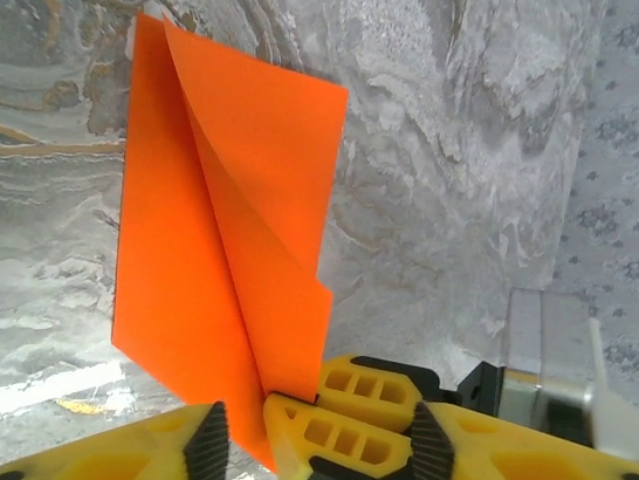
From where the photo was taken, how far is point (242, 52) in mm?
160

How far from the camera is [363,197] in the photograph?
0.233 metres

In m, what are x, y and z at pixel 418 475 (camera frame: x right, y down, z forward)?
(0.019, 0.046, 0.088)

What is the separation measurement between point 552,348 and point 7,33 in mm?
163

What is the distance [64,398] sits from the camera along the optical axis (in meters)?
0.133

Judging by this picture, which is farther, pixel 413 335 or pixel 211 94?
pixel 413 335

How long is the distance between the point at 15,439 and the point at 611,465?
0.142 metres

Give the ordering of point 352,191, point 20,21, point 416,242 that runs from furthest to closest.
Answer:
point 416,242 > point 352,191 > point 20,21

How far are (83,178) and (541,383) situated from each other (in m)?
0.136

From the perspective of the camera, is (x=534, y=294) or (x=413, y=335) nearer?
(x=534, y=294)

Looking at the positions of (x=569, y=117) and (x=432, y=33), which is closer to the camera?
(x=432, y=33)

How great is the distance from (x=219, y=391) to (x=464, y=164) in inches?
8.96

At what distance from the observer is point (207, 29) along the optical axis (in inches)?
5.81

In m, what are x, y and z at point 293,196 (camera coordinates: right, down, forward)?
(-0.011, -0.018, 0.189)

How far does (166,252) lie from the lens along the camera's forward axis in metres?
0.150

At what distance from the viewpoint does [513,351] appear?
13.0 centimetres

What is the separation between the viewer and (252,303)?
166mm

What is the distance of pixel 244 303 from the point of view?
0.558ft

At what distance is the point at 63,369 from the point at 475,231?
1.007 feet

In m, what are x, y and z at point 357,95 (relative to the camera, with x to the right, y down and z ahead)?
(0.017, -0.067, 0.214)

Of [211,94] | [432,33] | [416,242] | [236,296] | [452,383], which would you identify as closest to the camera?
[211,94]

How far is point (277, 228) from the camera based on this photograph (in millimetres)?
186

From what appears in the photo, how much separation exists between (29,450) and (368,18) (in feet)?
0.681
